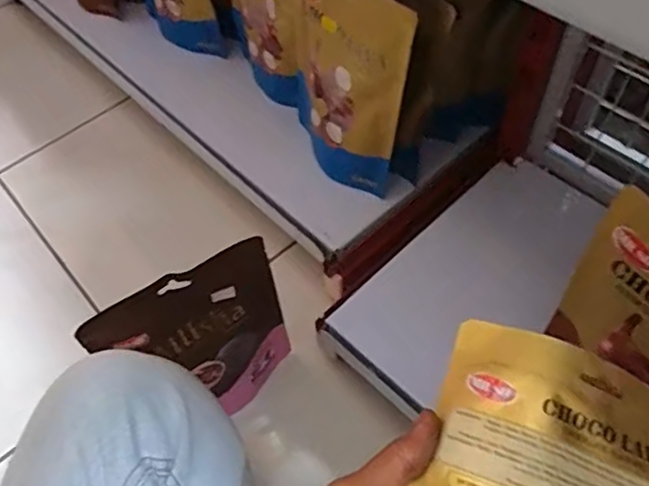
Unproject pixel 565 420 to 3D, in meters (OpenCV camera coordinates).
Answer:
(0.131, 0.096, 0.323)

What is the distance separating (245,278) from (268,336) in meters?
0.129

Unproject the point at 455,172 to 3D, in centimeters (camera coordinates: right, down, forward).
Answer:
(15.6, -8.4, 71.4)

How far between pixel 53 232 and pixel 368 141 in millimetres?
493

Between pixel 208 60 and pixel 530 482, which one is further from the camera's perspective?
pixel 208 60

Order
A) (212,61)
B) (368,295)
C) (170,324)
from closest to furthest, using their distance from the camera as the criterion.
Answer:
(170,324) < (368,295) < (212,61)

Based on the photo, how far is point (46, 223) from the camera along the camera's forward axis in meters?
0.858

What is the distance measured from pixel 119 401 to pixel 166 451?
0.045m

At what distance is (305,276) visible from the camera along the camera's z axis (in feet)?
2.577

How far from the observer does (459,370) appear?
348 mm

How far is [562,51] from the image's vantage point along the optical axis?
23.71 inches

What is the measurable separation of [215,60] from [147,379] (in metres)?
0.611

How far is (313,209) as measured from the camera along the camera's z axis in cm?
82.5

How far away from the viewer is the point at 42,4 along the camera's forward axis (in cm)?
114.9

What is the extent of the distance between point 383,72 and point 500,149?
0.211 meters

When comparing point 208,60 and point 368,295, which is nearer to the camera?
point 368,295

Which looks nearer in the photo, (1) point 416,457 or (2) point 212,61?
(1) point 416,457

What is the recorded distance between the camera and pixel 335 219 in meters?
0.808

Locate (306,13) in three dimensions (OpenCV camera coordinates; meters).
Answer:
(-0.019, -0.244, 0.641)

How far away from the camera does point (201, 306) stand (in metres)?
0.541

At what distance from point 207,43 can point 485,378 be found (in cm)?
69.8

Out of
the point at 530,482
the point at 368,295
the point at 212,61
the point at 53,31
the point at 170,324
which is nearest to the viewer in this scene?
the point at 530,482

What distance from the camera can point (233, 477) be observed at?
416mm
